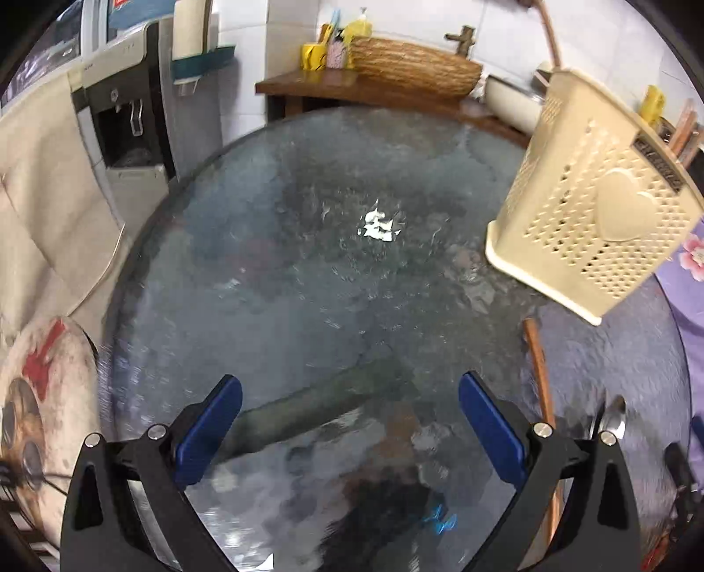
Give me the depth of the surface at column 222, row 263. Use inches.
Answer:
That's 6.4 in.
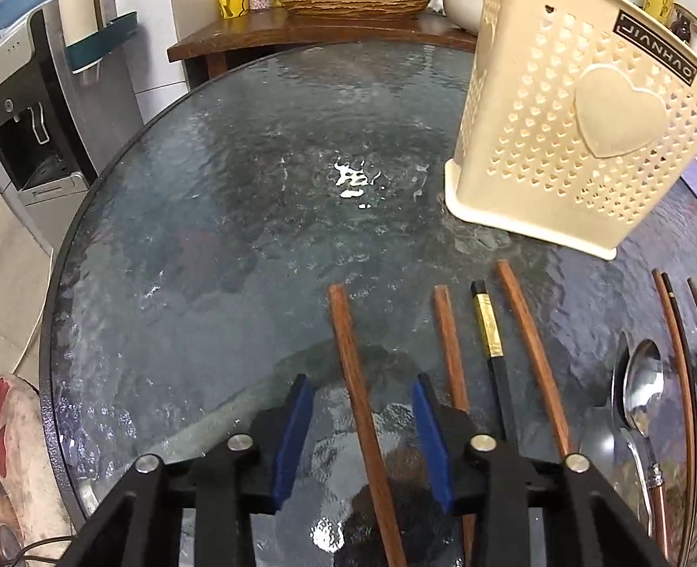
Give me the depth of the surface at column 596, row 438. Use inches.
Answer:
That's 4.3 in.
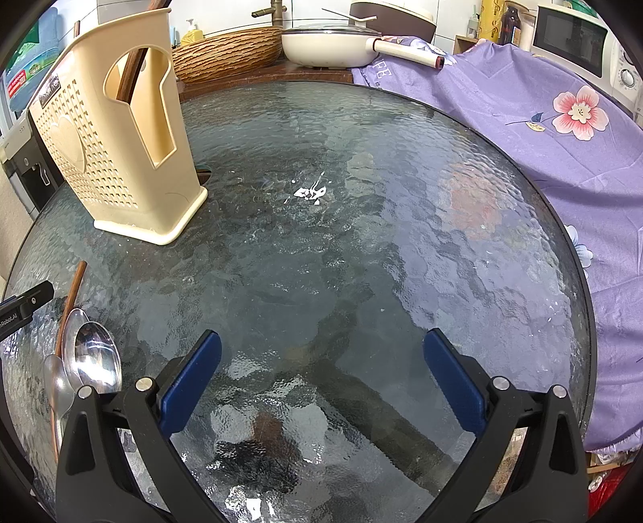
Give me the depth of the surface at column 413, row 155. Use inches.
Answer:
That's 9.0 in.
